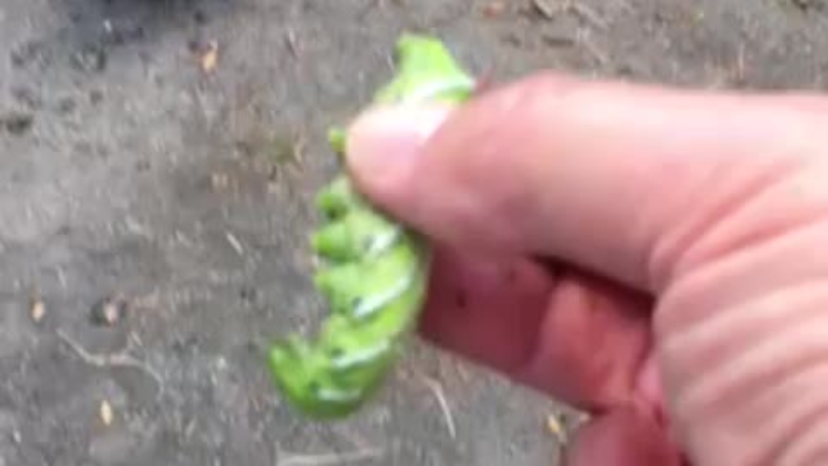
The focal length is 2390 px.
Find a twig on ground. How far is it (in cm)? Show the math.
Position in the image: (109, 358)
Opposite edges: (57, 337), (161, 378)
Size in pixels = √((161 − 57)² + (378 − 337)²) = 112 px
True size ≈ 4.0 cm
Depth = focal length × true size ÷ size in pixels = 2390 × 4.0 ÷ 112 = 85.4 cm
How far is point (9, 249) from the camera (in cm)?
88.4
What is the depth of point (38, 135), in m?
0.911
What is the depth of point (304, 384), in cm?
58.5
